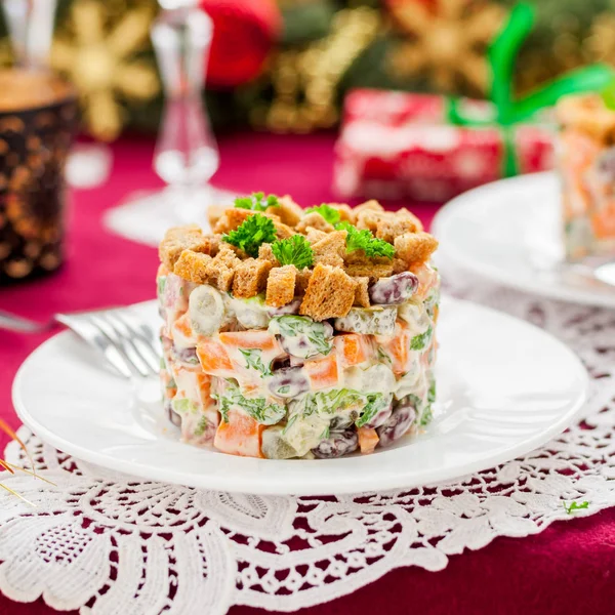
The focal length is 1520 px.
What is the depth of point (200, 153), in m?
0.803
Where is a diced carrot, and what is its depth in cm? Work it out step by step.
Pixel: (250, 340)
Endpoints: (219, 337), (279, 344)
Size in the image = √((279 − 219)² + (344 − 337)²) = 60 px
Physical size ≈ 1.8 cm
Distance = focal length × physical size ÷ size in the image = 1520 × 1.8 ÷ 60 = 45.6 cm
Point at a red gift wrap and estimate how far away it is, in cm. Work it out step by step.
Pixel: (427, 147)
Endpoints: (335, 147), (552, 149)
Size in the image = √((552 − 335)² + (149 − 147)²) = 217 px
Physical size ≈ 11.7 cm
Distance = focal length × physical size ÷ size in the image = 1520 × 11.7 ÷ 217 = 82.0 cm
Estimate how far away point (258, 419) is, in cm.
47.2
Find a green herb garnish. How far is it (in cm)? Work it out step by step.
Pixel: (365, 242)
Endpoints: (335, 227), (394, 255)
Size in the image = √((394 − 335)² + (255 − 227)²) = 65 px
Physical size ≈ 2.0 cm
Distance = focal length × physical size ÷ size in the image = 1520 × 2.0 ÷ 65 = 46.8 cm
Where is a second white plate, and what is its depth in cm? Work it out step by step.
Pixel: (464, 429)
Endpoints: (30, 425), (583, 401)
Size in the image = √((583 − 30)² + (425 − 401)²) = 554 px
Physical size ≈ 17.9 cm
Distance = focal length × physical size ÷ size in the image = 1520 × 17.9 ÷ 554 = 49.1 cm
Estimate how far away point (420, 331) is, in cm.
48.4
